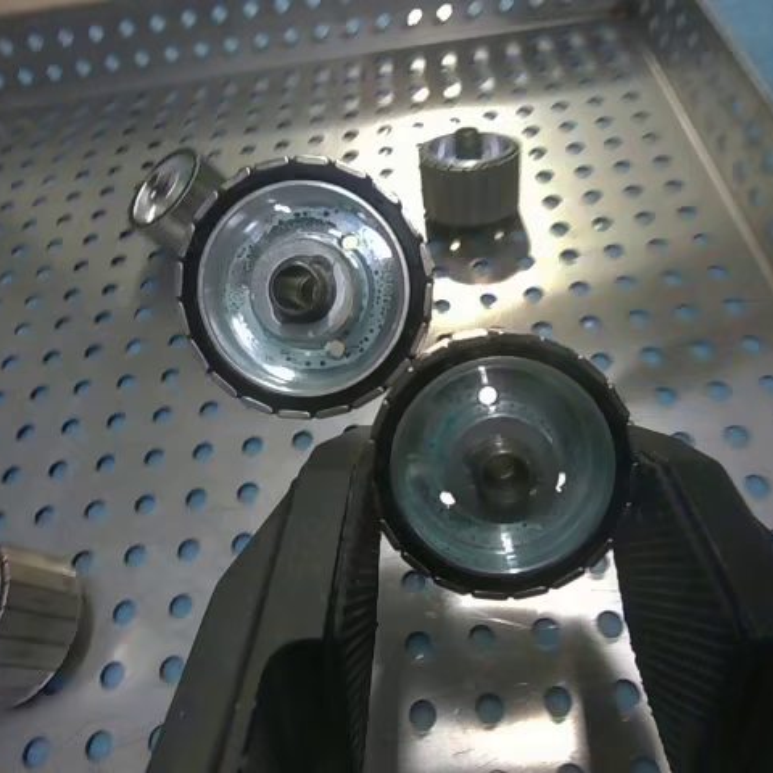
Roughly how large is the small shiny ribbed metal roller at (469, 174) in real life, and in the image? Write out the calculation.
Physical size ≈ 3.2 cm
Edges: (469, 128), (469, 226)
Size in the image = 226 - 128 = 98 px
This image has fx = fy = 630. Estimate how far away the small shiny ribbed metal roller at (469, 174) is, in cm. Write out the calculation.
Depth = focal length · physical size / size in the image = 630 · 3.2 / 98 = 20.6 cm
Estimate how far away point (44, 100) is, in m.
0.311
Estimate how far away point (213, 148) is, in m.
0.271
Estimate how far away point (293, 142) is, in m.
0.266
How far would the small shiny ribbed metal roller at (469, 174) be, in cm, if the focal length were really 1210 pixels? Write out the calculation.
Depth = focal length · physical size / size in the image = 1210 · 3.2 / 98 = 39.5 cm
